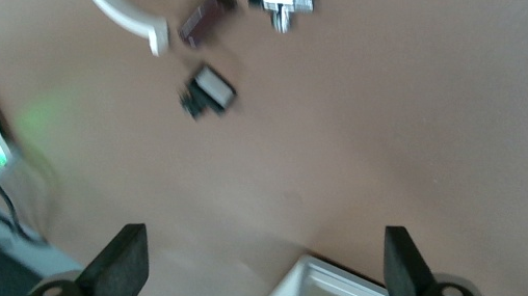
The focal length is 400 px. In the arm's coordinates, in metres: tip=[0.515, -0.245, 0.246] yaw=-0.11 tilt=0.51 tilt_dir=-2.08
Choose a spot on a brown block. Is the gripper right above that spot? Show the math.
Brown block: pixel (206, 19)
Spot straight below the gripper: (336, 21)
Error right in the image ≈ -0.119 m
Error up in the image ≈ 0.003 m
Image right, in the arm's axes = (cos(yaw), sin(yaw)) = (cos(-0.11), sin(-0.11)) = (0.994, -0.110)
Image up, in the arm's axes = (-sin(yaw), cos(yaw)) = (0.110, 0.994)
Move = error right · image right + error up · image up = -0.119 · (0.994, -0.110) + 0.003 · (0.110, 0.994) = (-0.118, 0.016) m
Goal = tip + move = (0.515, -0.245) + (-0.118, 0.016) = (0.397, -0.229) m
Length of the move = √((-0.118)² + 0.016²) = 0.119 m
Lined up (within 0.02 m)? 0.119 ≥ 0.02, so no
